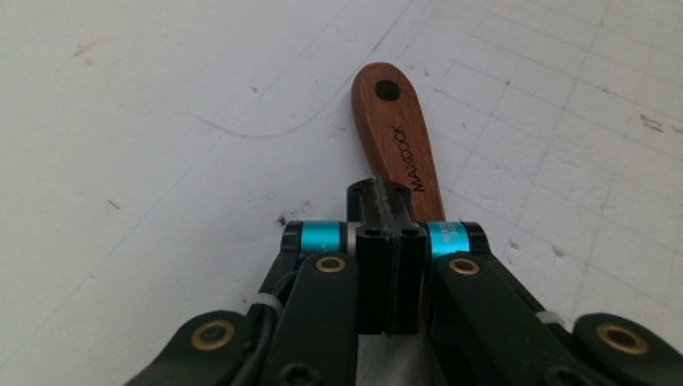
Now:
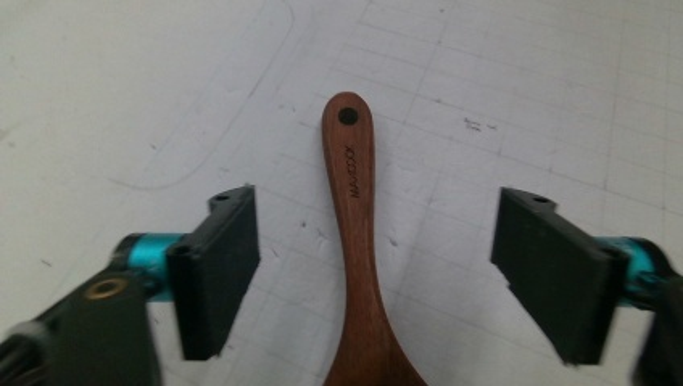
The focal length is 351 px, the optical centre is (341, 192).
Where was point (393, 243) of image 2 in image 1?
[558, 253]
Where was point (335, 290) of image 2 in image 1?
hidden
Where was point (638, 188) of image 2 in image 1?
out of view
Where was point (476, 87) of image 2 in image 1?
[652, 81]
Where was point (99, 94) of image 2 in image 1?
[194, 22]
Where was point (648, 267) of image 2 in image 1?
on the gripper
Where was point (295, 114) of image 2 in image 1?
[429, 79]
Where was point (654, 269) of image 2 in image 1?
on the gripper
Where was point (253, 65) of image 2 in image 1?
[378, 17]
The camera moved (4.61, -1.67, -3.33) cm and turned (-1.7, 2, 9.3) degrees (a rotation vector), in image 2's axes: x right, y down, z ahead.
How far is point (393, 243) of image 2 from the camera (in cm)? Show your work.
Same point in image 1: (558, 253)
Lens distortion: small
Corrected for the turn = (558, 253) rotated by (1.7, -2, -9.3) degrees = (547, 207)
Shift in x = 547 - 393 = 154 px
Pixels from centre = 547 - 341 = 206 px
Depth = (focal length × move right - pixels from centre × move ahead) / shift = (351 × 4.61 - 206 × (-3.33)) / 154 = (1618.11 - (-685.98)) / 154 = 2304.09 / 154 = 15.0 cm
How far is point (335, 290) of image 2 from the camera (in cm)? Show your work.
Same point in image 1: hidden, so can't triangulate
Depth ≈ 14.1 cm
